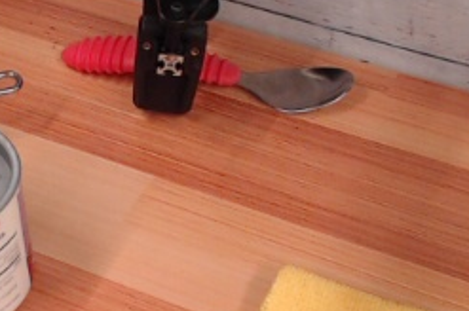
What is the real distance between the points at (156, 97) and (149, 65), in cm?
2.6
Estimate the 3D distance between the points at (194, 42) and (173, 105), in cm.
4.3
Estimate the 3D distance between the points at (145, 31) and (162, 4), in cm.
1.6
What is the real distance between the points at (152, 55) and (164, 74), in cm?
2.0
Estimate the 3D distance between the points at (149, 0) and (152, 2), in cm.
0.2
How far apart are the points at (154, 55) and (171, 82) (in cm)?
2.4
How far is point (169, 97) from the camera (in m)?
0.507
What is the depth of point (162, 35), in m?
0.473
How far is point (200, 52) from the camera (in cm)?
47.8
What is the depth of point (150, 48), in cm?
47.8
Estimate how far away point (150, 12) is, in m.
0.548
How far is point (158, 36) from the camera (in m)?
0.473
